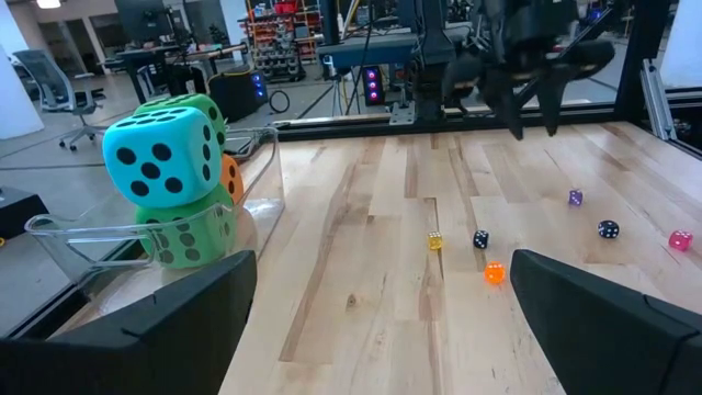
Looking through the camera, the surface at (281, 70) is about 468.1 cm away.
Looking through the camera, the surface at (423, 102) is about 71.2 cm away.
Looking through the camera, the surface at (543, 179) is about 49.3 cm away.
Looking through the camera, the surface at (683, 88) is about 71.0 cm away.
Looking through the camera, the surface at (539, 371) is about 24.3 cm away.
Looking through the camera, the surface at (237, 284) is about 9.2 cm away.
